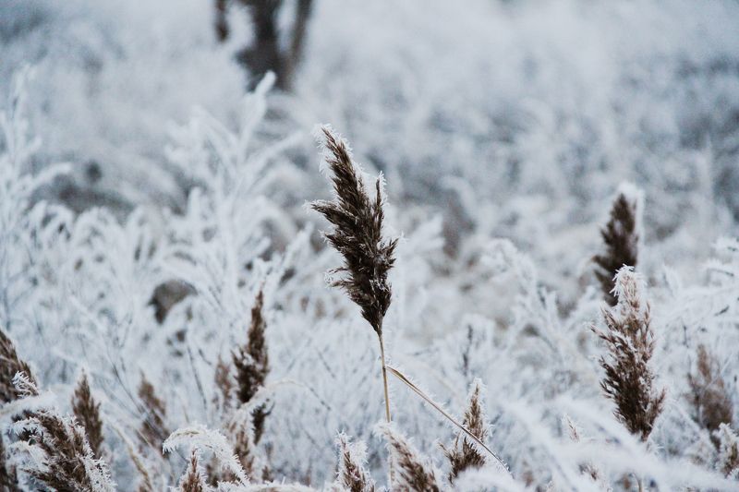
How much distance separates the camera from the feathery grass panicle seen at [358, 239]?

0.625 metres

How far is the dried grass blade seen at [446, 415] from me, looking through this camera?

0.628 metres

